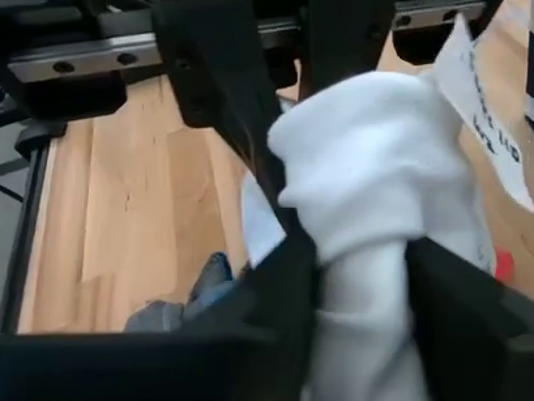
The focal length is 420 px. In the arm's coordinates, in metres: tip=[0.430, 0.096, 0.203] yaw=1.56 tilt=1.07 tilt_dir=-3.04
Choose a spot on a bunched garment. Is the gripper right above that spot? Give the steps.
Bunched garment: at (358, 243)
Spot straight below the gripper: (362, 247)
Error right in the picture ~ 0.000 m
Error up in the picture ~ -0.009 m
Picture right, in the arm's axes = (cos(yaw), sin(yaw)) = (cos(1.56), sin(1.56)) = (0.011, 1.000)
Picture up, in the arm's axes = (-sin(yaw), cos(yaw)) = (-1.000, 0.011)
Move = error right * picture right + error up * picture up = 0.000 * (0.011, 1.000) + (-0.009) * (-1.000, 0.011) = (0.009, 0.000) m
New position = tip + move = (0.430, 0.096) + (0.009, 0.000) = (0.439, 0.096) m
Distance to move = sqrt(0.009**2 + 0.000**2) = 0.009 m
Lined up (within 0.02 m)? 0.009 < 0.02, so yes
